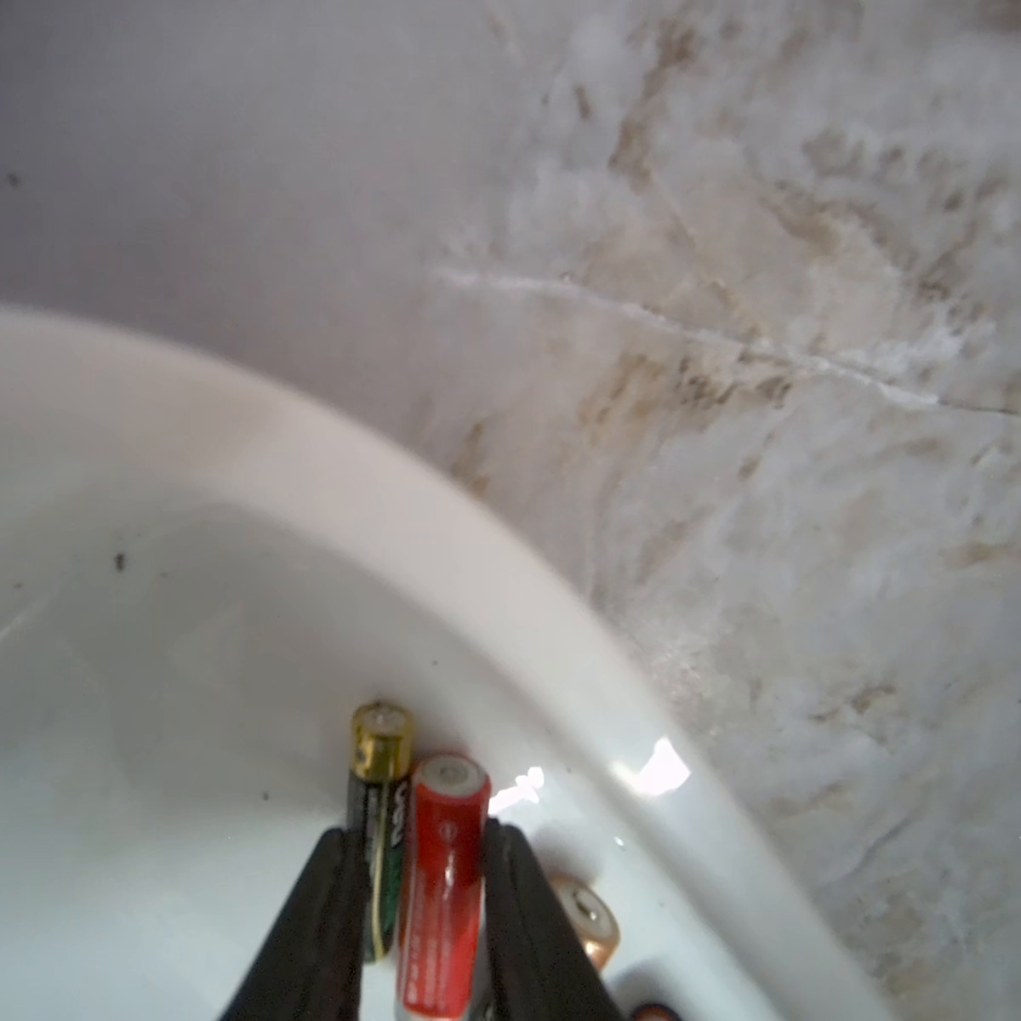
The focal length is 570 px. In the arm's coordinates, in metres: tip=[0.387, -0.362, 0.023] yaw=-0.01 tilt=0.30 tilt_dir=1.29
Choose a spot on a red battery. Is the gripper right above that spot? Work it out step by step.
Red battery: at (447, 903)
Where the gripper would land: (426, 856)
Error right in the image ~ 0.003 m
Error up in the image ~ -0.005 m
Image right, in the arm's axes = (cos(yaw), sin(yaw)) = (cos(-0.01), sin(-0.01)) = (1.000, -0.010)
Image up, in the arm's axes = (-sin(yaw), cos(yaw)) = (0.010, 1.000)
Move = error right * image right + error up * image up = 0.003 * (1.000, -0.010) + (-0.005) * (0.010, 1.000) = (0.003, -0.005) m
Goal = tip + move = (0.387, -0.362) + (0.003, -0.005) = (0.390, -0.367) m
Length of the move = sqrt(0.003**2 + (-0.005)**2) = 0.006 m
Lined up (within 0.02 m)? 0.006 < 0.02, so yes
